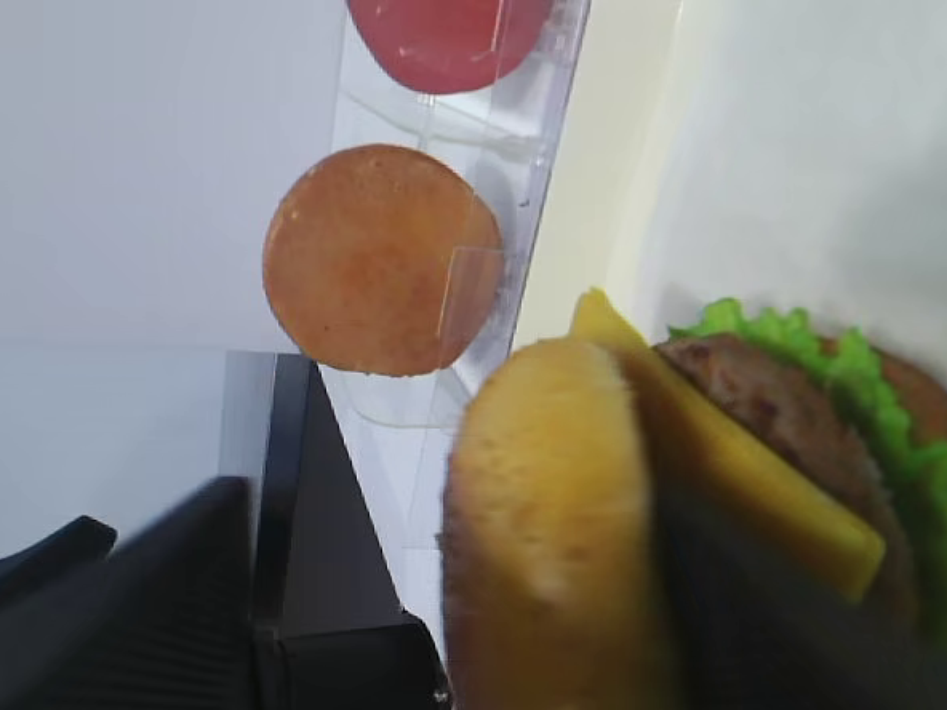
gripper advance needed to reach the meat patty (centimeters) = 1.4
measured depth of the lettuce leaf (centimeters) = 12.2
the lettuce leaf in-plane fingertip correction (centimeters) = 7.2 to the right, 0.7 up
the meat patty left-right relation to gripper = right
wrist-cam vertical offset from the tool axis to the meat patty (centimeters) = 1.5 up
